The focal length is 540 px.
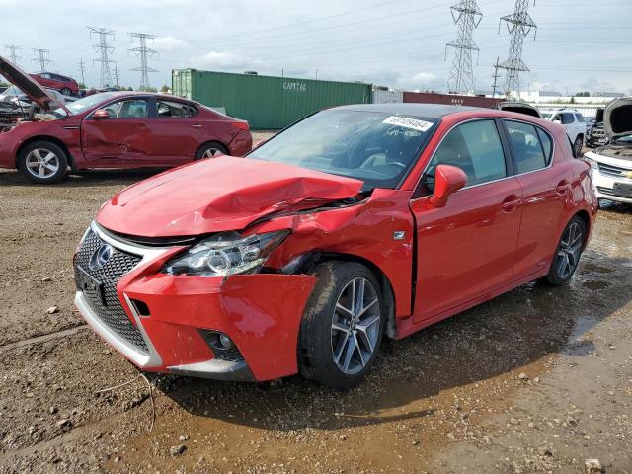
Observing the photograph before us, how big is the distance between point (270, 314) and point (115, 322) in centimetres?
86

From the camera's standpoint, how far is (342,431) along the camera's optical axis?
9.09ft

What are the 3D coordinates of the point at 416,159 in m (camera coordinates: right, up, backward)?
(0.64, 0.50, -3.46)

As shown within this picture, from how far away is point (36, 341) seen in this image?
350 cm

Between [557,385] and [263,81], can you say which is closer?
[557,385]

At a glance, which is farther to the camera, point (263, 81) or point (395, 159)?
point (263, 81)

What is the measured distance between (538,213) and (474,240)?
97cm

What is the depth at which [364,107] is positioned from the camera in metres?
4.29

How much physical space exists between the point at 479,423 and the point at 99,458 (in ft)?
6.36

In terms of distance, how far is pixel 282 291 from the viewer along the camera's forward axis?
266cm

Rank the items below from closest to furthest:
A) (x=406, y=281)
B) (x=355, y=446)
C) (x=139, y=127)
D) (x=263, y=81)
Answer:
(x=355, y=446)
(x=406, y=281)
(x=139, y=127)
(x=263, y=81)

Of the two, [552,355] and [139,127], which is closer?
[552,355]

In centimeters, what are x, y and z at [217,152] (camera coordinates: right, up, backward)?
(-189, 162, -1040)

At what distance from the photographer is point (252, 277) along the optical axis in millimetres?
2549

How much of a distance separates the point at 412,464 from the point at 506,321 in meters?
2.07

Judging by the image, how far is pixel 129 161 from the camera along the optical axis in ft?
31.2

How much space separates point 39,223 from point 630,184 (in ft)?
29.4

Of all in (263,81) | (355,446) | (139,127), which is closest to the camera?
(355,446)

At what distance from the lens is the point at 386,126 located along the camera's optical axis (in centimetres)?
383

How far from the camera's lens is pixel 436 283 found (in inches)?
138

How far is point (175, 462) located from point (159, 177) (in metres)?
1.90

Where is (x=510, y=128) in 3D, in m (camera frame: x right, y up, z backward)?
(1.54, 0.86, -4.29)

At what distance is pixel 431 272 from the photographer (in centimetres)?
344
